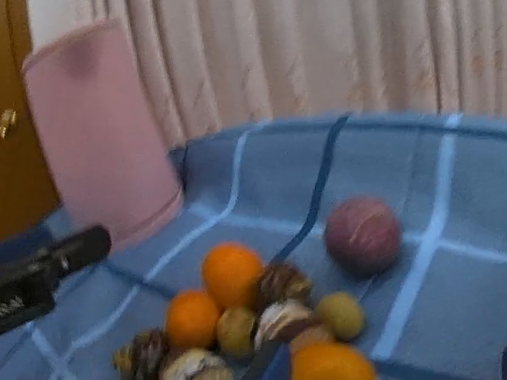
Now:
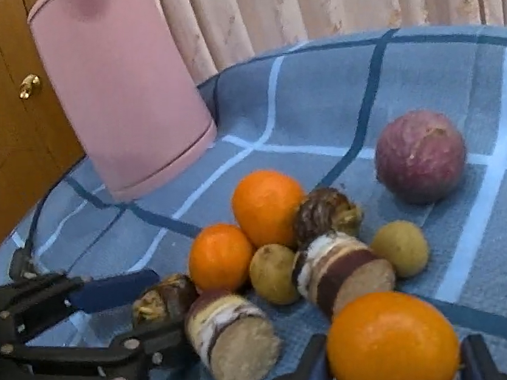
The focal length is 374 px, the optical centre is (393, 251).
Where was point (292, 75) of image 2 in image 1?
[254, 153]
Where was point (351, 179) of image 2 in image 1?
[303, 253]
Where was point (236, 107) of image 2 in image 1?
[203, 179]
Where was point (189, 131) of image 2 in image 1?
[160, 197]
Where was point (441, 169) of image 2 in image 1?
[378, 248]
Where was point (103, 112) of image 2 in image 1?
[84, 171]
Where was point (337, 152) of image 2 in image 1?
[292, 228]
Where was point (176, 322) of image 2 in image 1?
[151, 372]
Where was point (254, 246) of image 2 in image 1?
[220, 310]
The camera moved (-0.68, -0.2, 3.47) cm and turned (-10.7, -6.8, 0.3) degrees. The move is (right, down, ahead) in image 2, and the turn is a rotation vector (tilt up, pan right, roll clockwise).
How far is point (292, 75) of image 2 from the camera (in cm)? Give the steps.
In image 1: (254, 153)
Lens distortion: too large to triangulate
Depth by eye ~ 29.8 cm
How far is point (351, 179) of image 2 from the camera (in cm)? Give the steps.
In image 1: (303, 253)
Lens distortion: small
Corrected for the turn = (303, 253) rotated by (10.7, 6.8, -0.3) degrees = (348, 183)
Parallax in y = 183 - 179 = 4 px, too small to triangulate
Depth by eye ~ 23.7 cm
